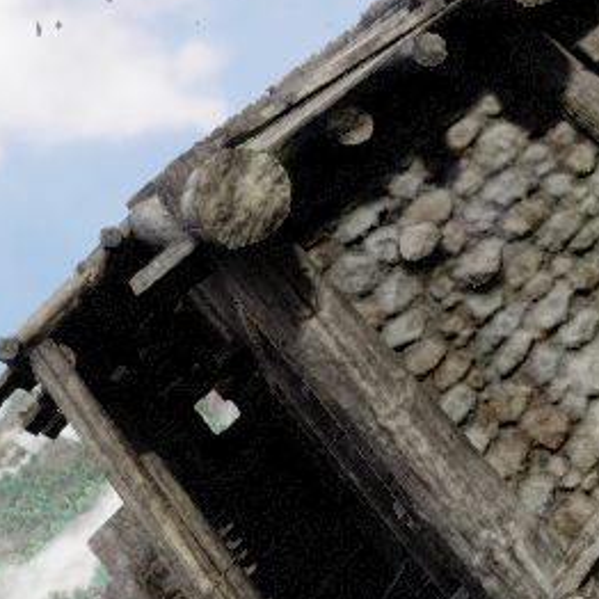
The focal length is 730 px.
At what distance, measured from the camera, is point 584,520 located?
4.16 m

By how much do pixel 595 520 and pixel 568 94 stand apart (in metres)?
2.81

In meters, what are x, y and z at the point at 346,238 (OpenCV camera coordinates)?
(0.33, -0.43, 4.85)

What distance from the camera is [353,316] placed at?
4577 mm

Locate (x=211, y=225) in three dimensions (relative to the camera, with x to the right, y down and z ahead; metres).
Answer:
(-0.48, -0.44, 4.10)

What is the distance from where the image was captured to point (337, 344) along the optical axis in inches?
175

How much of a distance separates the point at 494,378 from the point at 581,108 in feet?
6.75

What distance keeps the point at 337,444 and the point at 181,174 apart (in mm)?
2991

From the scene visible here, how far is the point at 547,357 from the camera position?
14.7 feet

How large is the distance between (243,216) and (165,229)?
246cm

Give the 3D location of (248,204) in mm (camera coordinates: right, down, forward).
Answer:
(-279, -562, 4133)

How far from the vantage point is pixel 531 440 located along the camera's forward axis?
4.33m

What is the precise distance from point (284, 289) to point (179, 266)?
28.6 inches

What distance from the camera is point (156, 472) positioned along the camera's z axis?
11.6 meters

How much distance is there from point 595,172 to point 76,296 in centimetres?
727

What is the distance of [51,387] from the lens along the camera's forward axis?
9829 millimetres

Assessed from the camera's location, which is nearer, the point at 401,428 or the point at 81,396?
the point at 401,428

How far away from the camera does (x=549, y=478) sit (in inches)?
167

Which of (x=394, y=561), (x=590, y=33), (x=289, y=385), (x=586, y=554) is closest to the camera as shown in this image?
(x=586, y=554)

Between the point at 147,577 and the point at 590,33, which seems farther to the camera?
the point at 147,577

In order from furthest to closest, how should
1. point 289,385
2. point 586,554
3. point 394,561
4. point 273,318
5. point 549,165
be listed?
point 394,561 → point 289,385 → point 549,165 → point 273,318 → point 586,554

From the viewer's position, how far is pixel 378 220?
489 cm

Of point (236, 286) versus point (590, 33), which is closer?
point (236, 286)
